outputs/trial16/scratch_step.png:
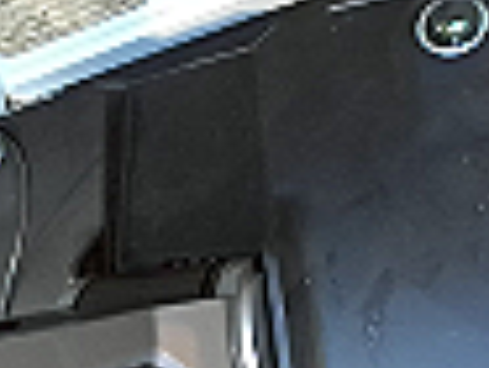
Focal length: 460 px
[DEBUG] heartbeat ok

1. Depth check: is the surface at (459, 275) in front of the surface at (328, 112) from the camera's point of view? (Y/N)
Y
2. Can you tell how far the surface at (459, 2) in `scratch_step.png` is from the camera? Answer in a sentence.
The picture puts the surface at (459, 2) in `scratch_step.png` at a depth of 42.3 cm.
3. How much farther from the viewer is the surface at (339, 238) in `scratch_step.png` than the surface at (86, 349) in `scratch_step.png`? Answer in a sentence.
The offset in depth of the surface at (339, 238) in `scratch_step.png` relative to the surface at (86, 349) in `scratch_step.png` is 20.3 cm.
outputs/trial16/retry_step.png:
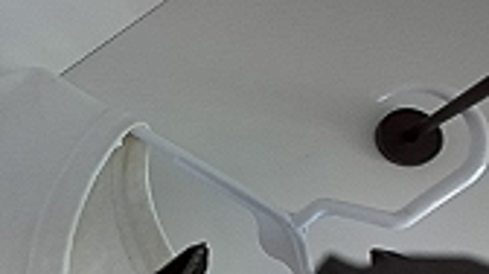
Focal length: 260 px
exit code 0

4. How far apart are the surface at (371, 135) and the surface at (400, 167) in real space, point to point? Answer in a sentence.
The distance of the surface at (371, 135) from the surface at (400, 167) is about 4.3 cm.
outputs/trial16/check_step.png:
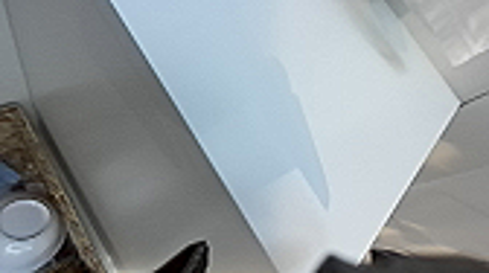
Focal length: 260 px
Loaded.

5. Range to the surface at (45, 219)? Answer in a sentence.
The surface at (45, 219) lies at roughly 57.5 cm from the camera.
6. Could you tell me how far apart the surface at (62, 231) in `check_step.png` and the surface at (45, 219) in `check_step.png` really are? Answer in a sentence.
The 3D distance between the surface at (62, 231) in `check_step.png` and the surface at (45, 219) in `check_step.png` comes to 4.5 cm.
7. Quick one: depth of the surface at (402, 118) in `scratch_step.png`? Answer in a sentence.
Relative to the camera, the surface at (402, 118) in `scratch_step.png` sits at a depth of 42.3 cm.
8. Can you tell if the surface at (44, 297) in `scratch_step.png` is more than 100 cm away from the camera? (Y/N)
N
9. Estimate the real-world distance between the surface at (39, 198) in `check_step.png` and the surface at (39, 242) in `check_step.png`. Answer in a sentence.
distance from the surface at (39, 198) in `check_step.png` to the surface at (39, 242) in `check_step.png` is roughly 9.4 cm
